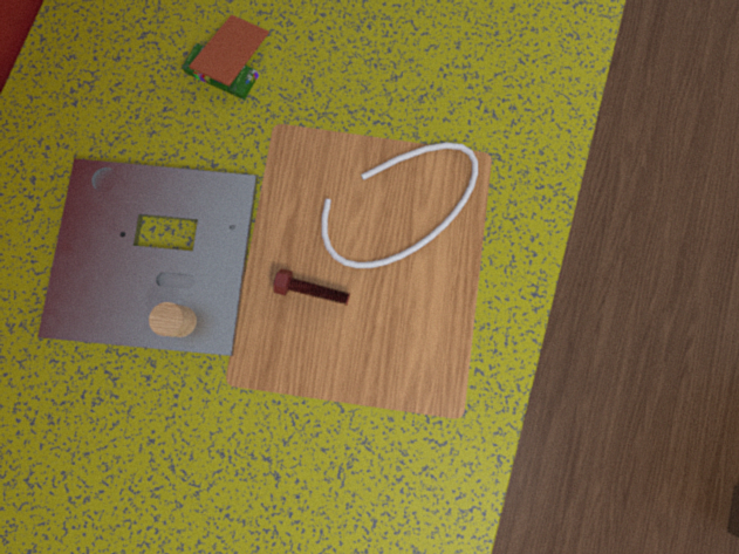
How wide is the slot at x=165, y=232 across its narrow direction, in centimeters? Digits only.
3.7
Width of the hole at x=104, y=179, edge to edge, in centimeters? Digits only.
2.9
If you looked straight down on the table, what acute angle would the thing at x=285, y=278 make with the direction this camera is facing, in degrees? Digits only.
76
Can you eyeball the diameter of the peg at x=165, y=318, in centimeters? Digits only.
3.4
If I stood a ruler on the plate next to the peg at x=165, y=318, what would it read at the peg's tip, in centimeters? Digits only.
3.7
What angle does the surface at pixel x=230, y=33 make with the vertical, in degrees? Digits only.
78
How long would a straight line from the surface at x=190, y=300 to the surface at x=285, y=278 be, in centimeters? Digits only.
11.0
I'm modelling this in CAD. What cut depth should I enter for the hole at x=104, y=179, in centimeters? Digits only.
0.5
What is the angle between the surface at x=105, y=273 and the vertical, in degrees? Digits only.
90
